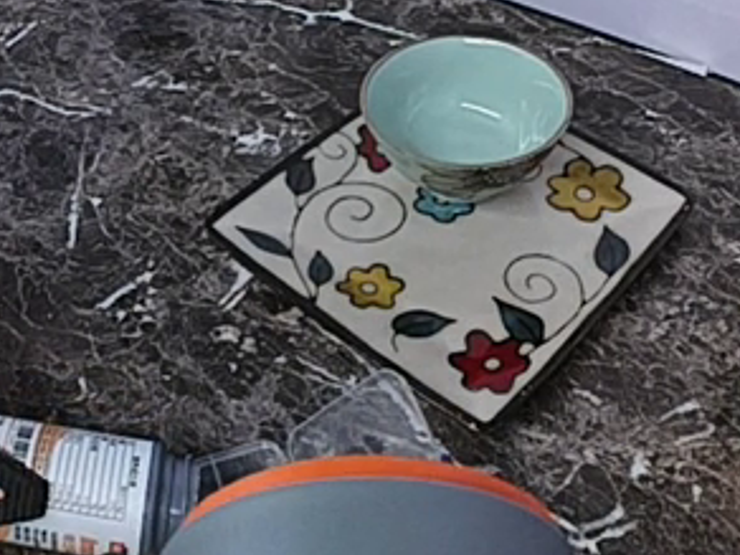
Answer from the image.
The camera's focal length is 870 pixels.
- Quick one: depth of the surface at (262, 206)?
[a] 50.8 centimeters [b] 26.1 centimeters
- [a] 50.8 centimeters
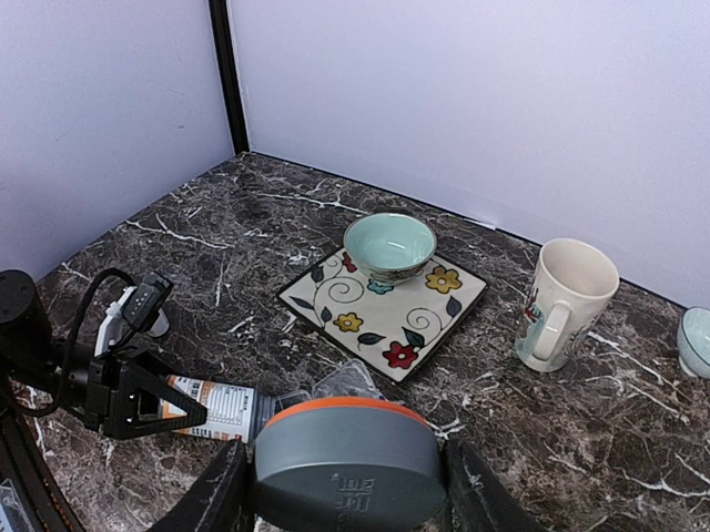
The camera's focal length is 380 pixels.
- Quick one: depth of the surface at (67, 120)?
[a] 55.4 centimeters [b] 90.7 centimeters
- [a] 55.4 centimeters
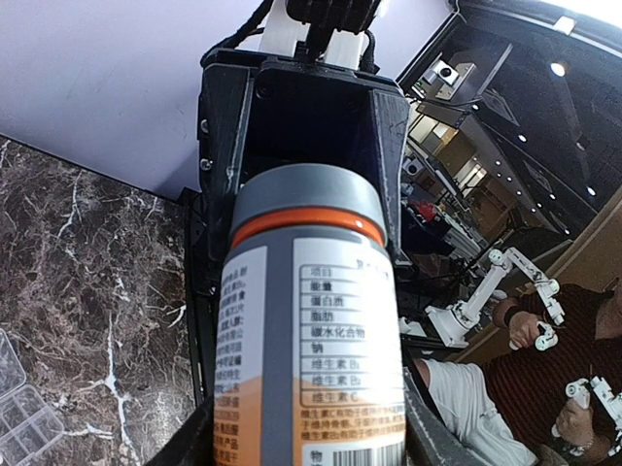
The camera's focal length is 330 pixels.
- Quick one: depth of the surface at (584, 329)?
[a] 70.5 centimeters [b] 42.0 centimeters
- [a] 70.5 centimeters
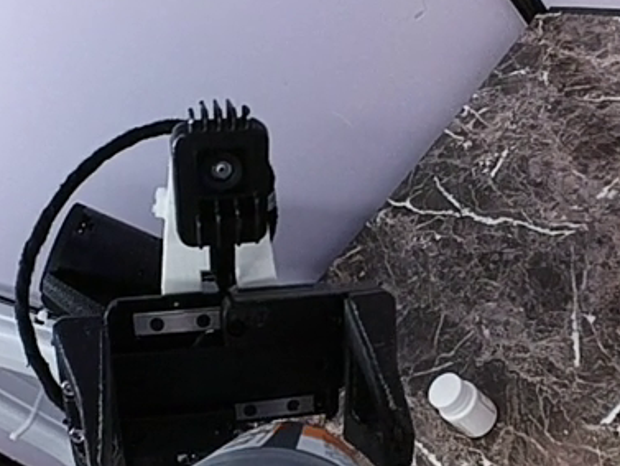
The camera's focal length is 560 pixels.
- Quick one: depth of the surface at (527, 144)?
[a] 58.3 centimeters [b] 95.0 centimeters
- [a] 58.3 centimeters
